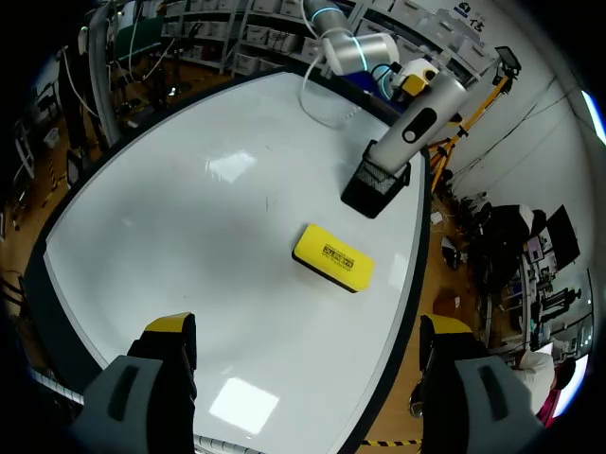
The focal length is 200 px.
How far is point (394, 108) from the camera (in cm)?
137.9
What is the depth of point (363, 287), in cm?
26.0
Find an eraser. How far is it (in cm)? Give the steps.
Location: (333, 258)
Opposite edges: (298, 237), (371, 280)
Size in pixels = √((371 - 298)² + (280 - 237)²) = 85 px
True size ≈ 11.9 cm
Distance from the camera = focal length × true size / size in pixels = 200 × 11.9 / 85 = 28.0 cm
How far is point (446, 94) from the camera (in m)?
0.144
